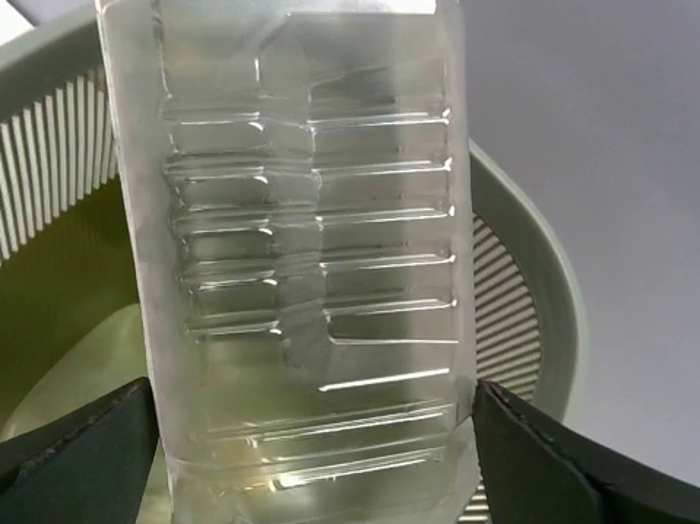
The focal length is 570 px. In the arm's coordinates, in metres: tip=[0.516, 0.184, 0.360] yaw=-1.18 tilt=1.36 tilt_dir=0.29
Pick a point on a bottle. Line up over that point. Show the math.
Bottle: at (312, 262)
Going straight down, the gripper lands at: (316, 393)
Error right in the picture ≈ -0.012 m
Error up in the picture ≈ 0.022 m
Picture right, in the arm's axes = (cos(yaw), sin(yaw)) = (cos(-1.18), sin(-1.18)) = (0.381, -0.925)
Picture up, in the arm's axes = (-sin(yaw), cos(yaw)) = (0.925, 0.381)
Move = error right · picture right + error up · picture up = -0.012 · (0.381, -0.925) + 0.022 · (0.925, 0.381) = (0.016, 0.019) m
Target = tip + move = (0.516, 0.184) + (0.016, 0.019) = (0.532, 0.203) m
Length of the move = √(0.016² + 0.019²) = 0.025 m
Lined up before the move (within 0.02 m)? 0.025 ≥ 0.02, so no
